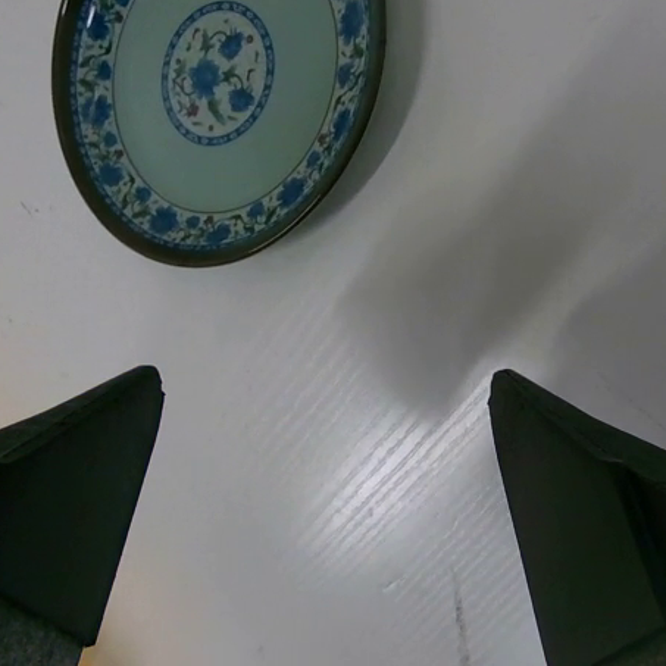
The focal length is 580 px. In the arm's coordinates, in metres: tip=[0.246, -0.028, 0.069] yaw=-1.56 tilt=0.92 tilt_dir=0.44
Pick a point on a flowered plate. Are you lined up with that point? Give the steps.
Flowered plate: pixel (218, 100)
Where the gripper would land if lowered straight down: (404, 356)
Offset right in the picture ≈ -0.074 m
Offset up in the picture ≈ 0.095 m
Picture right, in the arm's axes = (cos(yaw), sin(yaw)) = (cos(-1.56), sin(-1.56)) = (0.011, -1.000)
Picture up, in the arm's axes = (-sin(yaw), cos(yaw)) = (1.000, 0.011)
Move = offset right × picture right + offset up × picture up = -0.074 × (0.011, -1.000) + 0.095 × (1.000, 0.011) = (0.094, 0.075) m
New position = tip + move = (0.246, -0.028) + (0.094, 0.075) = (0.340, 0.047) m
Distance to move = √(0.094² + 0.075²) = 0.120 m
Lined up (within 0.02 m)? 0.120 ≥ 0.02, so no
